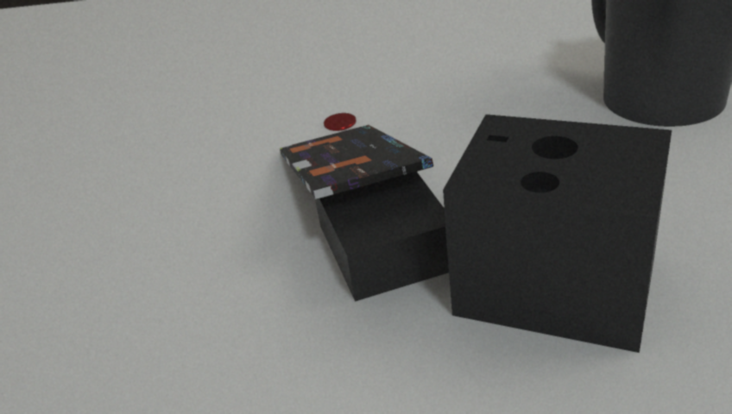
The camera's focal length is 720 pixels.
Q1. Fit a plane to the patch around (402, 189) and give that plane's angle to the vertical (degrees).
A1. 90°

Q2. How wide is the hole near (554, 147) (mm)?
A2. 19 millimetres

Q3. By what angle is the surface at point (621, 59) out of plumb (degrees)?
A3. 2°

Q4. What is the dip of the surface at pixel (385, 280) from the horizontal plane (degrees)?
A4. 90°

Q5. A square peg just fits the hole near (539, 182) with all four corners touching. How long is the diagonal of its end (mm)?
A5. 15 millimetres

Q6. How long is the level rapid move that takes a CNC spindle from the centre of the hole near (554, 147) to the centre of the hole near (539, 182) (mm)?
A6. 27 millimetres

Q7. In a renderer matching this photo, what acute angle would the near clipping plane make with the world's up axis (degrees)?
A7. 35°

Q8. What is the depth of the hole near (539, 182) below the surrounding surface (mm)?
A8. 8 millimetres

